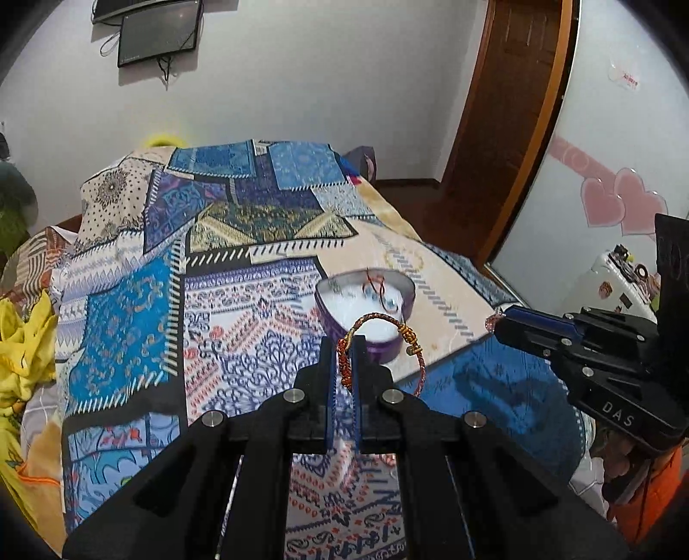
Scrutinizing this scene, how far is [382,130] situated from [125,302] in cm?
178.7

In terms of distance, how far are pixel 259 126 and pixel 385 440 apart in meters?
1.517

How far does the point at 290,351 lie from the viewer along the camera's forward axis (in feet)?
0.774

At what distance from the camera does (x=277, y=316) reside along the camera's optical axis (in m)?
0.268

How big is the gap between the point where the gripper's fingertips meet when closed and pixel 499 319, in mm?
96

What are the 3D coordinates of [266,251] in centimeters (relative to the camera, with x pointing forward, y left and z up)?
(32.6, 9.9, 3.4)

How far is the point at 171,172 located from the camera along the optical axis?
51.3cm

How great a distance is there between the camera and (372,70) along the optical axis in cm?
124.0

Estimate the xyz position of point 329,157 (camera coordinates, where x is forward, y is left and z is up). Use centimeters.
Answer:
(73.4, 4.7, 35.8)

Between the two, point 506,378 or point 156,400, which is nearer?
point 156,400

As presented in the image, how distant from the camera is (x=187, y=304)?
251mm

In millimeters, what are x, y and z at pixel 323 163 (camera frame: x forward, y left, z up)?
(719, 62, 334)

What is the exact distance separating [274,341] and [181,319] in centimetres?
10.3

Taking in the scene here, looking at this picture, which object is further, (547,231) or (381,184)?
(381,184)

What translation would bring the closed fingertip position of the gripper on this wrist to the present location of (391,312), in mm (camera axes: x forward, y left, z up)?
(124, -45, 2)

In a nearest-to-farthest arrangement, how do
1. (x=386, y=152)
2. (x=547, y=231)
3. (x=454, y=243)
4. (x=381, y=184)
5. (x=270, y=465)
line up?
(x=270, y=465) → (x=547, y=231) → (x=454, y=243) → (x=386, y=152) → (x=381, y=184)

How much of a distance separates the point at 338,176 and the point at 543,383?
683 mm

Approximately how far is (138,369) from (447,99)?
89.69 inches

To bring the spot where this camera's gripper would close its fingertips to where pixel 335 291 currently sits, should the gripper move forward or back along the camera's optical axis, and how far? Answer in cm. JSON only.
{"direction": "forward", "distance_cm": 13.6}

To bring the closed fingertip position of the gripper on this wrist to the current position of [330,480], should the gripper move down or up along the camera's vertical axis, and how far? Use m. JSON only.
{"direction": "down", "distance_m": 0.110}

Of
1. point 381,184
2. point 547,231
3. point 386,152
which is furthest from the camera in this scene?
point 381,184

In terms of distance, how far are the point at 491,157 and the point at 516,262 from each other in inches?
38.42

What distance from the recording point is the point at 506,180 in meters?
1.532

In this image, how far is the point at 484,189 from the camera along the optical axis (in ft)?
5.671

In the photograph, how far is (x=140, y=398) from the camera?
15.0cm

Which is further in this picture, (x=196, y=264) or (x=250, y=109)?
(x=250, y=109)

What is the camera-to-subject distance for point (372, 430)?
67 mm
